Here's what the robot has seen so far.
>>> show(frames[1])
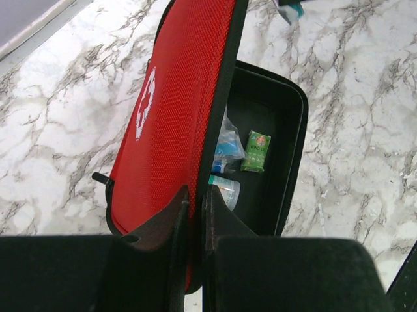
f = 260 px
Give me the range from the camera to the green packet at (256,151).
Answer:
approximately 397 millimetres
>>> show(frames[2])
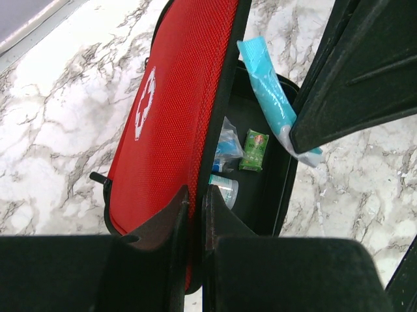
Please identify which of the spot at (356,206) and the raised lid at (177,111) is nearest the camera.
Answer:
the raised lid at (177,111)
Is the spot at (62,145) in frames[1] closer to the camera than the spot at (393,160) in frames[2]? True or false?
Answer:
true
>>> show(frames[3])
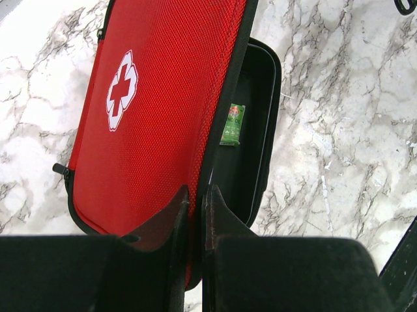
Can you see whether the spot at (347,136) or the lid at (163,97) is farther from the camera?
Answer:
the spot at (347,136)
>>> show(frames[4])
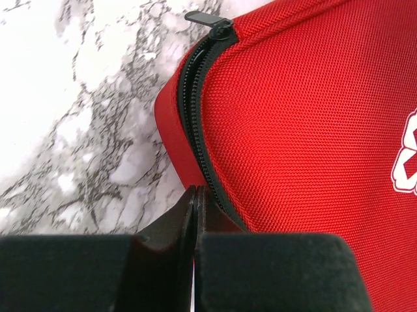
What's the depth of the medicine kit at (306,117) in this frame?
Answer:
approximately 134 millimetres
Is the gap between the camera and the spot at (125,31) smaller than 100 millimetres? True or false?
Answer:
false
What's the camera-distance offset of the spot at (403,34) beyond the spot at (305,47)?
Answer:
approximately 23 millimetres
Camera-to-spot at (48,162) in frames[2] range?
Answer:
approximately 387 millimetres
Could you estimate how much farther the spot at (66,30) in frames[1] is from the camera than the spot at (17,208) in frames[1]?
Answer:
approximately 58 millimetres
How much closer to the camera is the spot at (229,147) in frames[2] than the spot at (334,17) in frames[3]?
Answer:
74 millimetres
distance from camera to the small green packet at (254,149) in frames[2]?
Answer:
approximately 396 millimetres
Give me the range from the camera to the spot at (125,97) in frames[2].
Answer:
approximately 418 millimetres
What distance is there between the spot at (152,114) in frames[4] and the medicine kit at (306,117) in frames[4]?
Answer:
approximately 116 millimetres
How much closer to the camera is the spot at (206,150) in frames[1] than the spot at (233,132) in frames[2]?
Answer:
233 millimetres
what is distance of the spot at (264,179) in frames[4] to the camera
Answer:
approximately 128 millimetres
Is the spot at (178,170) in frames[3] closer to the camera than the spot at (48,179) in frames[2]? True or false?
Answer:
true
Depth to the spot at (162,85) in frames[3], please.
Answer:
approximately 164 millimetres
